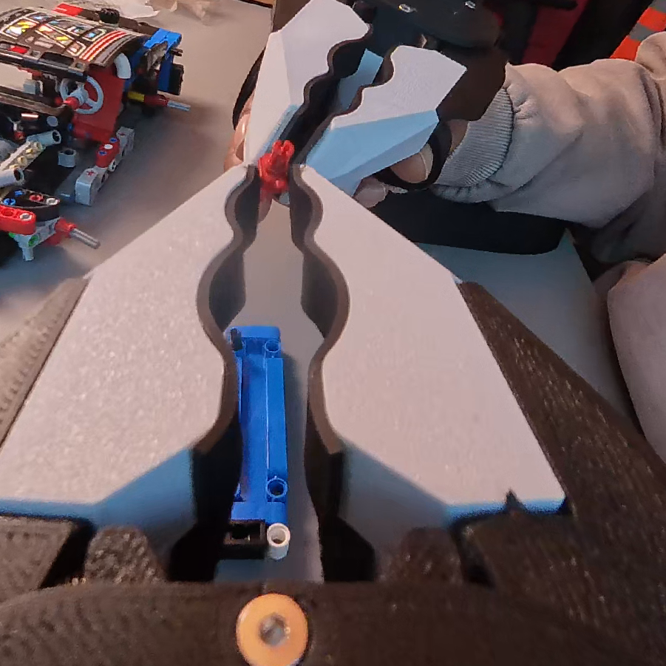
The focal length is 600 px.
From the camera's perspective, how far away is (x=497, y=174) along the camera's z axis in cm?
35.0

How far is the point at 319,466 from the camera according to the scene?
80 millimetres

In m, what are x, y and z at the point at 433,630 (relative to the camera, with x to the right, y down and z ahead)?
(0.008, 0.024, 0.057)

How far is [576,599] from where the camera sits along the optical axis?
6.4cm

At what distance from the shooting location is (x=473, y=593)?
0.060 m

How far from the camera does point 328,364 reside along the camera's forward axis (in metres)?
0.083

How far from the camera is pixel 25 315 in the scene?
24.6 centimetres

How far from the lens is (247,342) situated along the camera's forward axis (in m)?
0.260

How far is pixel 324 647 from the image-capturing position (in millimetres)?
55

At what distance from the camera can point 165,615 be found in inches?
2.18
